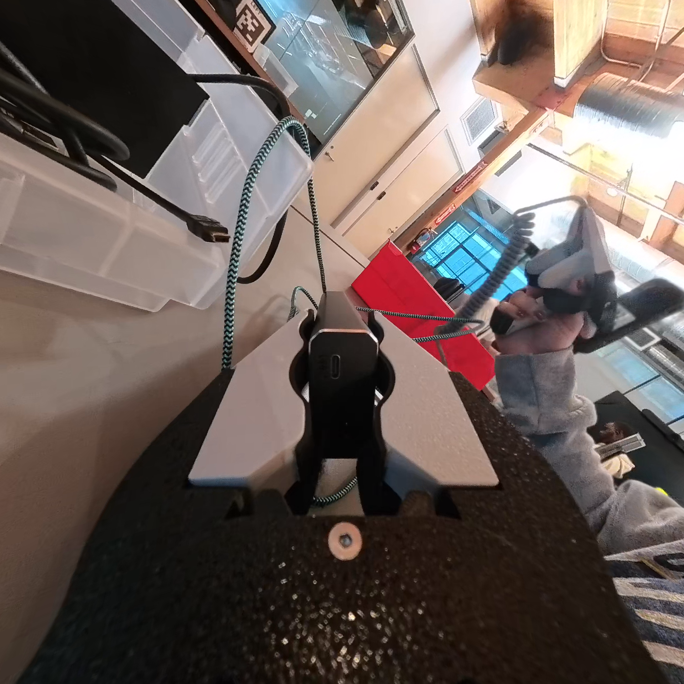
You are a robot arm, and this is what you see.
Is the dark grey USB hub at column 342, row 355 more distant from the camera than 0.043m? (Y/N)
Y.
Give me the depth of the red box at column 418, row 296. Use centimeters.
Roughly 47.8cm.
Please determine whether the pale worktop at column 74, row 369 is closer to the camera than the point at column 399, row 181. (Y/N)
Y.
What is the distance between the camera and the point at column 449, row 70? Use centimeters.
Roughly 366.7cm.
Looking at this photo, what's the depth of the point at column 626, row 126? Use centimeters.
Roughly 218.1cm.
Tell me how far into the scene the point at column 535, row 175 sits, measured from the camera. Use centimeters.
Roughly 437.8cm.
